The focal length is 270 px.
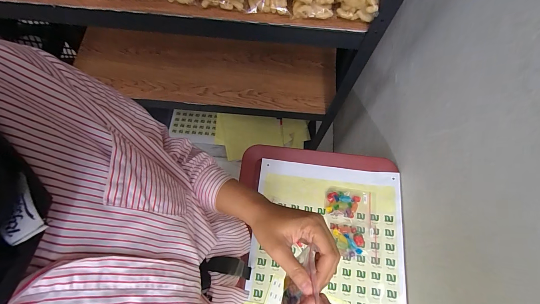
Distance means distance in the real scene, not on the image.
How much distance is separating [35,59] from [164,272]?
0.211m

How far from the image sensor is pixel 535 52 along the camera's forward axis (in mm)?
328

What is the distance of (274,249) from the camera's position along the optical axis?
0.271m

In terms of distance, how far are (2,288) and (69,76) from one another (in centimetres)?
18.4

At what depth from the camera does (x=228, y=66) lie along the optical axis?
96.4cm

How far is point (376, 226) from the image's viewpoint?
599 millimetres

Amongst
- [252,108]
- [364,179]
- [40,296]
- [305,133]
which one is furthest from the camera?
[305,133]

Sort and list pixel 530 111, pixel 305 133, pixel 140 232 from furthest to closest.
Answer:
pixel 305 133 > pixel 530 111 > pixel 140 232

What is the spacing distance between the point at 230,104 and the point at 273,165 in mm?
353

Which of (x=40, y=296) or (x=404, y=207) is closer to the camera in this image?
(x=40, y=296)

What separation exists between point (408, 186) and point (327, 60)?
57.3cm

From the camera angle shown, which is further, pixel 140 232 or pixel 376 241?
pixel 376 241

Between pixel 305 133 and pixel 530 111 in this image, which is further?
pixel 305 133

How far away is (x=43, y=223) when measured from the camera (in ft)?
0.481

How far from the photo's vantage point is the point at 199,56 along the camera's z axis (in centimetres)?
97.2

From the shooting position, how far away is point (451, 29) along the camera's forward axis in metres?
0.508

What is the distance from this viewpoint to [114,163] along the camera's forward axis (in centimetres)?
22.4

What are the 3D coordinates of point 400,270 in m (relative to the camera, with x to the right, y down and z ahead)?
(0.275, 0.248, 0.562)

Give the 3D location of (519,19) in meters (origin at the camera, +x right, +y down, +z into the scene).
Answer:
(0.334, -0.178, 0.358)

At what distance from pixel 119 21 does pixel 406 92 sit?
2.199 ft

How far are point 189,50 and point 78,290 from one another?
3.058ft

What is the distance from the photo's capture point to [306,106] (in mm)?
903

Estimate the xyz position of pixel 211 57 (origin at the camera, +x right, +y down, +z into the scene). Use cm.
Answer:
(-21.5, -34.3, 97.3)
